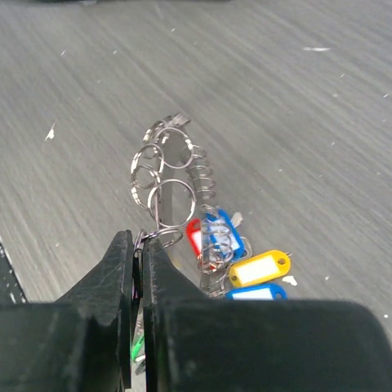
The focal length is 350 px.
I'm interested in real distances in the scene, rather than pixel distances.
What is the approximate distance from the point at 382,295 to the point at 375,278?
1.2 cm

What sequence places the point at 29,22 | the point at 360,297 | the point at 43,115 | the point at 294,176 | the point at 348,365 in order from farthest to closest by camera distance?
1. the point at 29,22
2. the point at 43,115
3. the point at 294,176
4. the point at 360,297
5. the point at 348,365

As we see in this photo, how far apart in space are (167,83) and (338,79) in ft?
0.55

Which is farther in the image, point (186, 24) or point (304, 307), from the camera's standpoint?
point (186, 24)

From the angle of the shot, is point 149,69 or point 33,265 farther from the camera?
point 149,69

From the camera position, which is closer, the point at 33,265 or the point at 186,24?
the point at 33,265

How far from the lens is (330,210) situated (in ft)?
1.01

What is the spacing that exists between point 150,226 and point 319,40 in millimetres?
261

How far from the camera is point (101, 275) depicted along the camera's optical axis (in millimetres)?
94

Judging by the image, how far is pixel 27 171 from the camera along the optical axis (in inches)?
13.89

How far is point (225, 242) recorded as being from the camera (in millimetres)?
293

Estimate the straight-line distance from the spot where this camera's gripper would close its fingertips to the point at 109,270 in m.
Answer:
0.05

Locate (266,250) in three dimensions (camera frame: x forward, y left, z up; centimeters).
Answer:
(29.9, -5.6, -4.5)

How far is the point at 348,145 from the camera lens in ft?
1.09

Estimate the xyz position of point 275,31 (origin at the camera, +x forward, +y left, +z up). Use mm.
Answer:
(397, -83, 178)

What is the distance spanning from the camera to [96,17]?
0.44m

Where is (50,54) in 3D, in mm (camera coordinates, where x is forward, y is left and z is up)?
(423, 181, 178)

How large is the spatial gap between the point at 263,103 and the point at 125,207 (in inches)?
6.67

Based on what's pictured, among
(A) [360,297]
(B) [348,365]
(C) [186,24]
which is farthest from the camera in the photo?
(C) [186,24]

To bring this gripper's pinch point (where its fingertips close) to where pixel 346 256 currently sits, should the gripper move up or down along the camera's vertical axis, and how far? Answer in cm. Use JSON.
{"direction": "down", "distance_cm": 2.8}

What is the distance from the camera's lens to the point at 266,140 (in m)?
0.34

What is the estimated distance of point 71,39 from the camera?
430 millimetres

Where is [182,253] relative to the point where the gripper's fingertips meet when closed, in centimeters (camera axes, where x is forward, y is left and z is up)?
(15.5, -1.2, -2.9)

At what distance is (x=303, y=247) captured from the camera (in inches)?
11.71

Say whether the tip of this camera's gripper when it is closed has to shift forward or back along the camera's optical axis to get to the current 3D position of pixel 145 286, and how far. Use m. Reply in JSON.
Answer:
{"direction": "back", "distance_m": 0.056}

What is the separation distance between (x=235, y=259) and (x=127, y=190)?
11.9 cm

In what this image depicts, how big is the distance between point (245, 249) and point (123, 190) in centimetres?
12.4
